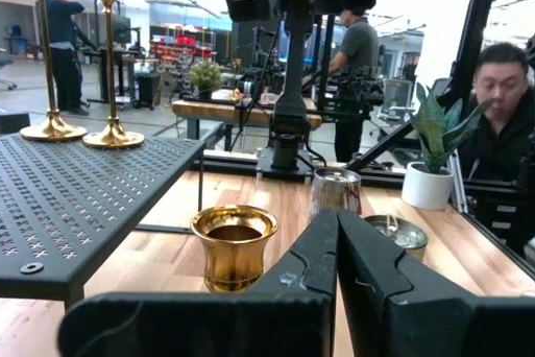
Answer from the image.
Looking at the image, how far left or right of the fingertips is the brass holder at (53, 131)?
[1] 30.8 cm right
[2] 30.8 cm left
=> [2]
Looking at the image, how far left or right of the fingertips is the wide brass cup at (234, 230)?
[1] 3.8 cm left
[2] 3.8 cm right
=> [1]
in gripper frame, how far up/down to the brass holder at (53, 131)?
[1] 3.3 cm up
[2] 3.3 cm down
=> [2]
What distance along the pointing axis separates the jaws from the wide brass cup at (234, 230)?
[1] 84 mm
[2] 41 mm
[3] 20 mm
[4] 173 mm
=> [3]
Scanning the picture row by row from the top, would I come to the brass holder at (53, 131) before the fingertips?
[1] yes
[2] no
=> [1]
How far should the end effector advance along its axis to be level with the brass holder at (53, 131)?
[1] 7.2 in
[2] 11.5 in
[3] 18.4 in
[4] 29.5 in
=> [2]
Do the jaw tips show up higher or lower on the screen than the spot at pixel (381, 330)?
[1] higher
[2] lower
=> [1]
